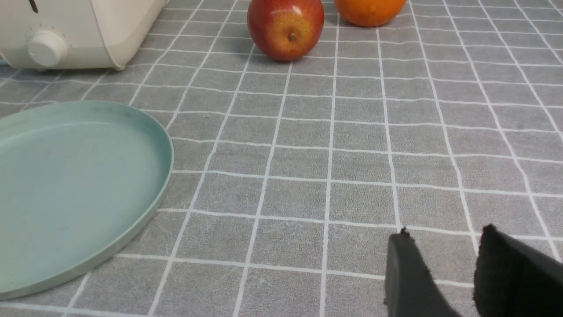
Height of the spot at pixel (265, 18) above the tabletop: 5.3 centimeters
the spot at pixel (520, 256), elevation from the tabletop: 13.0 centimeters
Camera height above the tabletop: 21.3 centimeters
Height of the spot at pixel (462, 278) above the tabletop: 0.0 centimeters
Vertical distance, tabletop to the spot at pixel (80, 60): 2.7 centimeters
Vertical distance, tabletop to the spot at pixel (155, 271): 0.0 centimeters
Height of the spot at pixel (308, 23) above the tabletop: 4.7 centimeters
